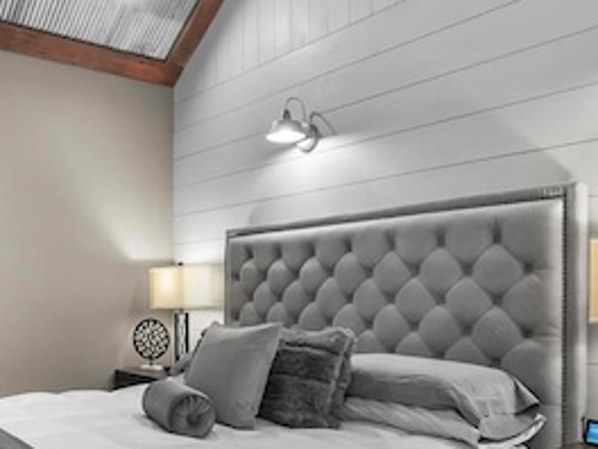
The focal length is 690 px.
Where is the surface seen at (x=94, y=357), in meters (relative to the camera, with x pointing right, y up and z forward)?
(-1.33, -0.86, 4.26)

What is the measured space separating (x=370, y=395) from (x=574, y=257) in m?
0.88

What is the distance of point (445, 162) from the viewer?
124 inches

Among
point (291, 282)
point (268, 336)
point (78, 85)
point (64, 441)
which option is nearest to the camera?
point (64, 441)

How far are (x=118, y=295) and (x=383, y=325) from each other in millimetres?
2021

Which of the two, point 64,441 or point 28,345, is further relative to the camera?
point 28,345

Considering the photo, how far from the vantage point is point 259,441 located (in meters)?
2.21

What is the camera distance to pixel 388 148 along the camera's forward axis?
3.40 metres

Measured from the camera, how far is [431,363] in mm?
2597

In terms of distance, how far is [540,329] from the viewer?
262 centimetres

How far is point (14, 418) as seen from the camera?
2421 mm

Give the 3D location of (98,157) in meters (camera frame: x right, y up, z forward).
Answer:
(-1.32, 0.43, 4.42)

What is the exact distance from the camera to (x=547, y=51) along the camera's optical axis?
2832 mm

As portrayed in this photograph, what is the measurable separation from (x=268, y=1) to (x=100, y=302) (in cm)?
212

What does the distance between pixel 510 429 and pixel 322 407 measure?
64 cm

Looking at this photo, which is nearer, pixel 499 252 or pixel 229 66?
pixel 499 252

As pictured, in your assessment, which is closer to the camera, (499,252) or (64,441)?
(64,441)

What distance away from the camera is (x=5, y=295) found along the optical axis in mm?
3934

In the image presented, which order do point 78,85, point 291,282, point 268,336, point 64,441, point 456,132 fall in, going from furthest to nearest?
point 78,85 > point 291,282 > point 456,132 > point 268,336 > point 64,441

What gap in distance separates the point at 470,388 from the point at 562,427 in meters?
0.42

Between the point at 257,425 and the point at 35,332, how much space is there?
214 centimetres

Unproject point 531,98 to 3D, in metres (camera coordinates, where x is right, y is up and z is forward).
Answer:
(0.89, 0.48, 2.87)

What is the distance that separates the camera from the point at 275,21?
4.10m
